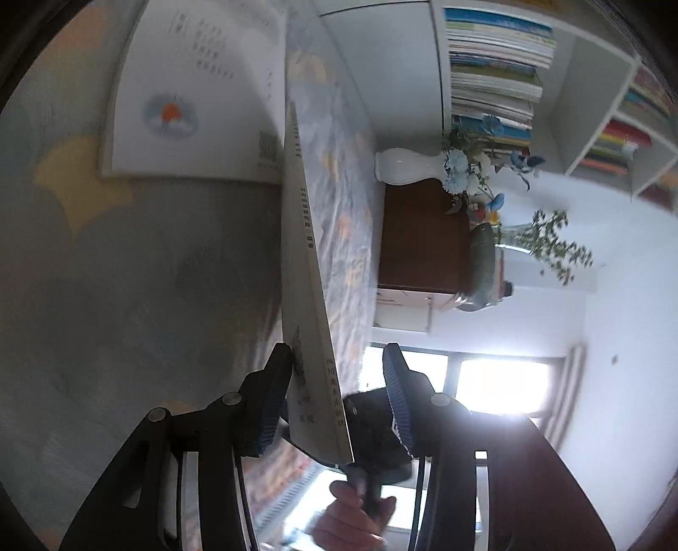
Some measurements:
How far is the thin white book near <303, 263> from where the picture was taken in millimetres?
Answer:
133
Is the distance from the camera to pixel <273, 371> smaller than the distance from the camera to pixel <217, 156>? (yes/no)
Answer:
Yes.
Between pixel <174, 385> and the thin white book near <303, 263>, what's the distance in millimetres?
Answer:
104
